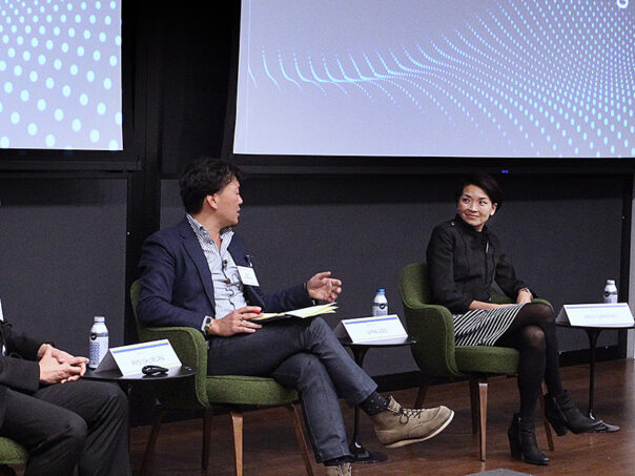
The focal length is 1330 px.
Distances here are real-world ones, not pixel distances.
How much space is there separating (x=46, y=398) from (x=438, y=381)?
3.50 metres

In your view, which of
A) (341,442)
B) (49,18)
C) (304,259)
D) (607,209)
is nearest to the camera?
(341,442)

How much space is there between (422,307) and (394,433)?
2.66 feet

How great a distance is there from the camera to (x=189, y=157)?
227 inches

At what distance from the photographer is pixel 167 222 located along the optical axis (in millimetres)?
5722

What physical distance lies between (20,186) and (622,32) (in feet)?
12.3

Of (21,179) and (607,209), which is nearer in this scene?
(21,179)

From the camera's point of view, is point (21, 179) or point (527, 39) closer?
point (21, 179)

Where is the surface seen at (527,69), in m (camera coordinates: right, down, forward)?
(1.08, -0.87, 6.91)

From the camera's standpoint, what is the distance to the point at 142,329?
4540 mm

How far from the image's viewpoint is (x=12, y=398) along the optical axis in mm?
3532

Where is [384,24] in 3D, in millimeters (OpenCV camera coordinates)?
(307, -981, 6172)

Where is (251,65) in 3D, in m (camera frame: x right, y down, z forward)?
(-0.28, -0.72, 5.63)

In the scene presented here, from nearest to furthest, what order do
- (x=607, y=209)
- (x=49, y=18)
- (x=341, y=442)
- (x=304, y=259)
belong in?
1. (x=341, y=442)
2. (x=49, y=18)
3. (x=304, y=259)
4. (x=607, y=209)

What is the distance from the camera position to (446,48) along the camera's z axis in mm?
6496

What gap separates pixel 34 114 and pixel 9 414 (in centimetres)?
184

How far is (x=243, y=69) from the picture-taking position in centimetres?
560

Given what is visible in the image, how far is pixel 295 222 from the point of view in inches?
244

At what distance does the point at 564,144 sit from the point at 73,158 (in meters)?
2.99

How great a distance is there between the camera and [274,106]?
5745 millimetres

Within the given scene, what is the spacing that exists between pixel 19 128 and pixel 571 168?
10.8 ft

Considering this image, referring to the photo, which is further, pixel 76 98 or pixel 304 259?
pixel 304 259

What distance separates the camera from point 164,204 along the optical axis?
18.7ft
